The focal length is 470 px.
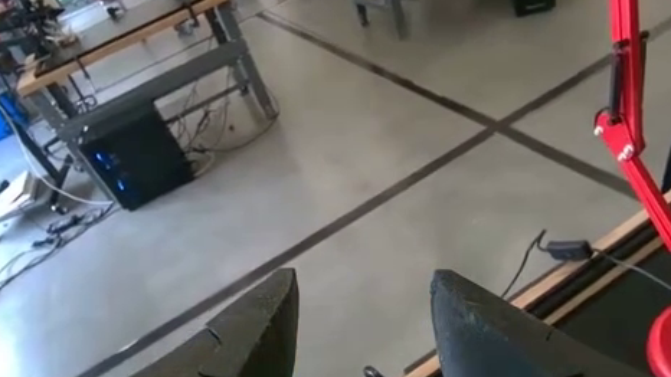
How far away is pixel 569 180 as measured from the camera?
6.416 ft

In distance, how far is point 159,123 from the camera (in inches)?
106.20

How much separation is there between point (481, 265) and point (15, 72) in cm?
292.3

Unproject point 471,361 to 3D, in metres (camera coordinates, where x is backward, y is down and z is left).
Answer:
(-0.081, 0.031, -0.024)

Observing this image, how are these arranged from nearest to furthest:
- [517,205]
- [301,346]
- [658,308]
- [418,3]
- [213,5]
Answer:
[658,308], [301,346], [517,205], [213,5], [418,3]

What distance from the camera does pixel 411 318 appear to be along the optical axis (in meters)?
1.656

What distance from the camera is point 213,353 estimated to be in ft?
0.209

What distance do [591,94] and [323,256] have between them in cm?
157.6

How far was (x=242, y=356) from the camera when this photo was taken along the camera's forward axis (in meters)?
0.063

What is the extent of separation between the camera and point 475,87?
276.4 cm

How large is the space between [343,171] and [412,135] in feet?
1.406

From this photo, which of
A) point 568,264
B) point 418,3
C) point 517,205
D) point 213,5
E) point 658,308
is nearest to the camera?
point 658,308

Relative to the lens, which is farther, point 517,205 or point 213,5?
point 213,5

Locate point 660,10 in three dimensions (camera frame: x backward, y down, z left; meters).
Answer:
(-2.776, -1.034, -1.891)

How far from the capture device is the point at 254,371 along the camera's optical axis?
0.062 metres

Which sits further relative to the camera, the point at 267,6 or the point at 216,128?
the point at 267,6

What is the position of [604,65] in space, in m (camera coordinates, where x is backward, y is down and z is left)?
(-2.524, -0.654, -1.429)

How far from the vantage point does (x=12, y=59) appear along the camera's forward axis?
9.492 feet

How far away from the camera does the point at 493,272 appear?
170.4 cm

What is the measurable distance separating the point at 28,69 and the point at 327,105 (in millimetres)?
1784

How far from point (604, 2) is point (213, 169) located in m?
2.728

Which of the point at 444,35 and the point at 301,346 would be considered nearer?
the point at 301,346

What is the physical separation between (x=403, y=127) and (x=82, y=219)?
2092 millimetres
